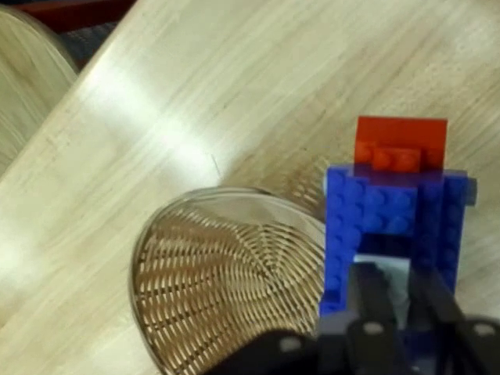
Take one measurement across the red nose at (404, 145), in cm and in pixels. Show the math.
Physical size: about 3.0 cm
Edges: (355, 144), (445, 147)
Apparent size = sqrt((445 - 355)^2 + (147 - 144)^2) = 90 px
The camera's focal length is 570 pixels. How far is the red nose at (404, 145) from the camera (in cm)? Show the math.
Depth = focal length * physical size / apparent size = 570 * 3.0 / 90 = 19.0 cm
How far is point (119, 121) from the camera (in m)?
0.354
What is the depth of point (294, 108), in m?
0.313
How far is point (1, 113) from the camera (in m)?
0.790
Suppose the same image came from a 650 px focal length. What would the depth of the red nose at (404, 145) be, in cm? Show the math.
Depth = focal length * physical size / apparent size = 650 * 3.0 / 90 = 21.7 cm
